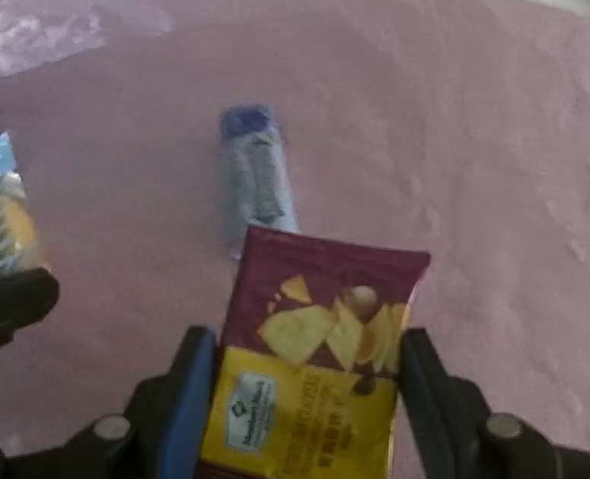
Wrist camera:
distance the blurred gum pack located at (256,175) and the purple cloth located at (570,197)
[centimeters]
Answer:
I get 16.1 centimeters.
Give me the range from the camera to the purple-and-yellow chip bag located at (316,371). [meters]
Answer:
I'd estimate 0.112 meters.
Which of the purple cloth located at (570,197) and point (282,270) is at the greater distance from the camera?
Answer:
the purple cloth located at (570,197)
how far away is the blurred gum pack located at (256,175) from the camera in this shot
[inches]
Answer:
Roughly 8.2 inches.
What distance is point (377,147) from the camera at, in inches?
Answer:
That's 9.2 inches.
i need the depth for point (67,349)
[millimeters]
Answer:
I'd say 188 millimeters.
